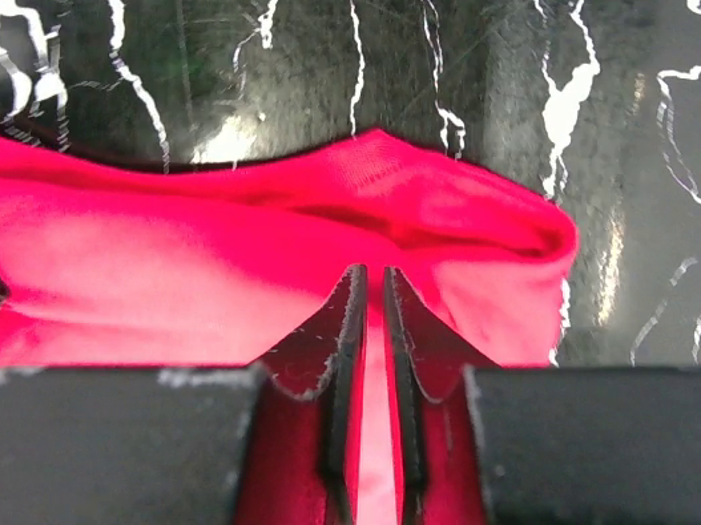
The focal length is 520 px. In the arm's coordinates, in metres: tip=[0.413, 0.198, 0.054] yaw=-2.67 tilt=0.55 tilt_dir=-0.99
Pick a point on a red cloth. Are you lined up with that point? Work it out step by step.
Red cloth: pixel (129, 269)
Going straight down, the gripper lands at: (379, 241)
Error right in the picture ~ -0.084 m
Error up in the picture ~ -0.009 m
Picture right, in the arm's axes = (cos(yaw), sin(yaw)) = (cos(-2.67), sin(-2.67)) = (-0.891, -0.454)
Picture up, in the arm's axes = (-sin(yaw), cos(yaw)) = (0.454, -0.891)
Move = error right * picture right + error up * picture up = -0.084 * (-0.891, -0.454) + (-0.009) * (0.454, -0.891) = (0.071, 0.046) m
Target = tip + move = (0.413, 0.198) + (0.071, 0.046) = (0.484, 0.244) m
Distance to move = sqrt(0.071**2 + 0.046**2) = 0.085 m
Lined up (within 0.02 m)? 0.085 >= 0.02, so no
